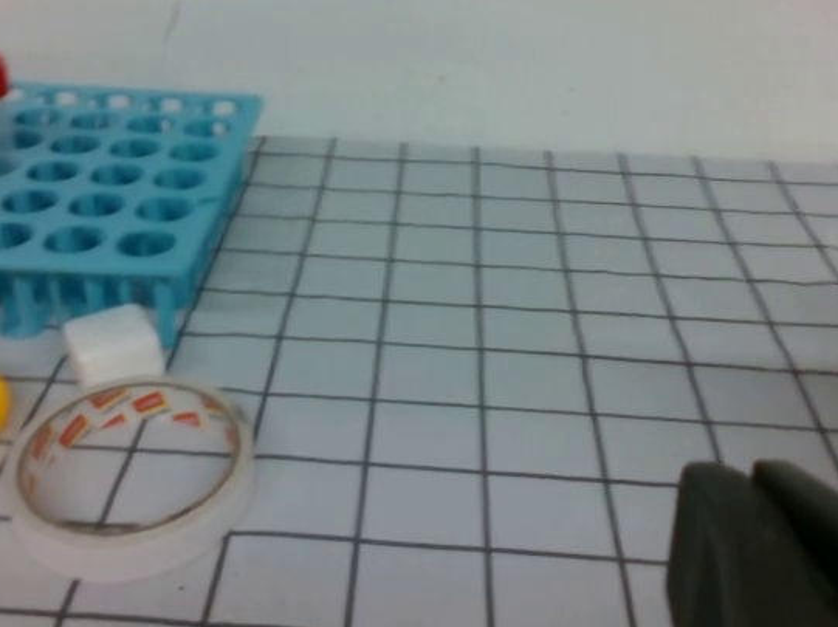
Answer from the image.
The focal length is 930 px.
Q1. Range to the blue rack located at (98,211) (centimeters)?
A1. 45.9 cm

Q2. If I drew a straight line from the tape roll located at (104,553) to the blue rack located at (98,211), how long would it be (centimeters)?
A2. 19.0 cm

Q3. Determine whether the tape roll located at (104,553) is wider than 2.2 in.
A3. yes

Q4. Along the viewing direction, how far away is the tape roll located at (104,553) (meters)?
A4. 0.323 m

